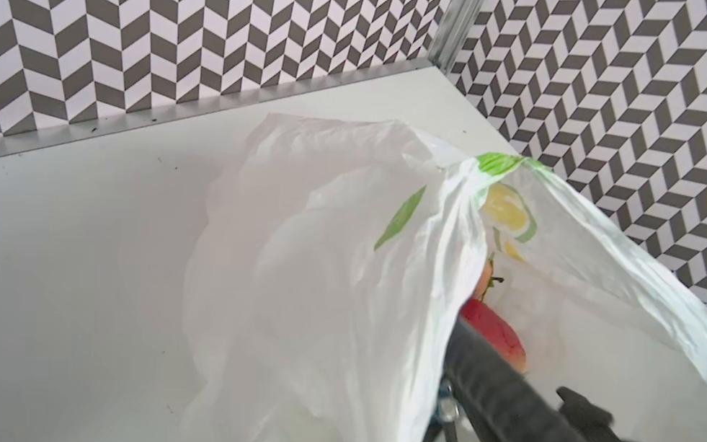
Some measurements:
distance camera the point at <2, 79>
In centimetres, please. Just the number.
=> 38
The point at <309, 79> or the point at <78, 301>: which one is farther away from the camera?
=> point at <309, 79>
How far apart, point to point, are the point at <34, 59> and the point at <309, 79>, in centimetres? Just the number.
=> 29
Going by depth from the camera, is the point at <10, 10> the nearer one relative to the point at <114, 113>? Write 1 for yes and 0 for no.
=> 1
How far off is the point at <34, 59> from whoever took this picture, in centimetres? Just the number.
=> 38
